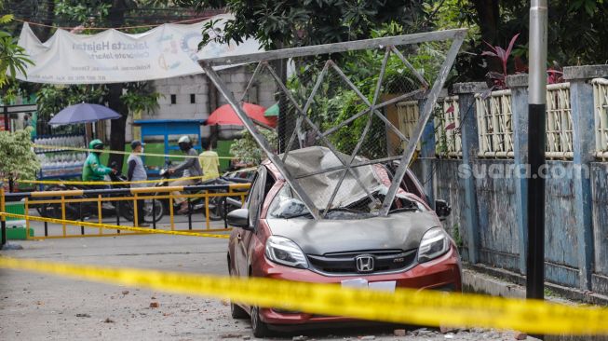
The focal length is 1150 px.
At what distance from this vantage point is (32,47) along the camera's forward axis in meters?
24.1

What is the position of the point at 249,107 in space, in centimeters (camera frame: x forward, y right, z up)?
(3195, -150, 175)

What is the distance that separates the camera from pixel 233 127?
1490 inches

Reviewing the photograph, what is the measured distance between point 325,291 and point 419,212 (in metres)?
5.12

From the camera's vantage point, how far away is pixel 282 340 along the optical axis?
9.82 m

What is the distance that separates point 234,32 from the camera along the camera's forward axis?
16047 mm

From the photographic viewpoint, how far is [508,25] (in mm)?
14938

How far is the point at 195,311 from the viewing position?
39.8 feet

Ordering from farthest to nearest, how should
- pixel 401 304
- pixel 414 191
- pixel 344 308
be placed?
pixel 414 191 → pixel 401 304 → pixel 344 308

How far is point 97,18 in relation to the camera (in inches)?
1235

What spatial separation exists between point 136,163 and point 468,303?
1617 cm

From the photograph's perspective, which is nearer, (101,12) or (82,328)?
(82,328)

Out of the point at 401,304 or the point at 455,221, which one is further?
the point at 455,221

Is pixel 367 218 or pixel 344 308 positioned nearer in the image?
pixel 344 308

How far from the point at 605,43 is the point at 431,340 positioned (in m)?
7.68

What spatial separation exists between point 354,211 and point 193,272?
520 centimetres

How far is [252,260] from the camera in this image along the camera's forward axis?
32.8 ft

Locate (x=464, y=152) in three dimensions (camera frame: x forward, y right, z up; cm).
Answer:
(1280, 178, 20)

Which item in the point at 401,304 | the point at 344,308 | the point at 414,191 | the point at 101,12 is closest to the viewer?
the point at 344,308

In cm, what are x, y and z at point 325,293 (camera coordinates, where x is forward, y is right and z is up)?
(537, 10, -57)

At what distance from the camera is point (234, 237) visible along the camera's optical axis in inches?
459

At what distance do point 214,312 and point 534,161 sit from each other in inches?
174

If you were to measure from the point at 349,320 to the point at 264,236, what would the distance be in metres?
1.09
